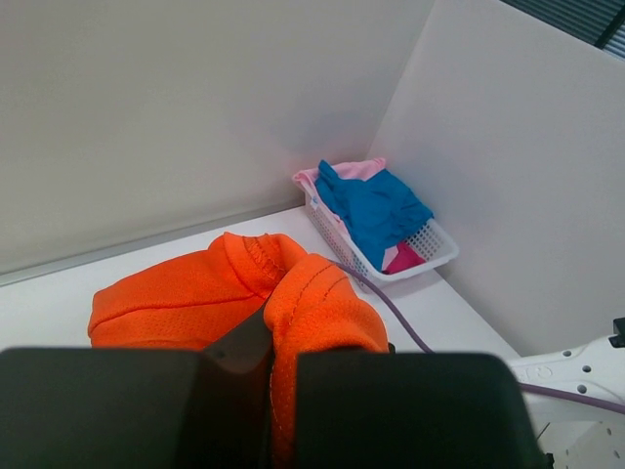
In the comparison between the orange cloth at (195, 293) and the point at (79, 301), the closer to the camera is the orange cloth at (195, 293).
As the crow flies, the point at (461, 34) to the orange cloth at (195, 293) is thirty-three inches.
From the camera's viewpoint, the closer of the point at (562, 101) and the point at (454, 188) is the point at (562, 101).
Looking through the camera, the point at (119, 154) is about twenty-five inches away.
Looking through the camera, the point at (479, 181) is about thirty-three inches away.
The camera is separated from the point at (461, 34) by thirty-one inches.
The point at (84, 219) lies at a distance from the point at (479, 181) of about thirty-one inches.
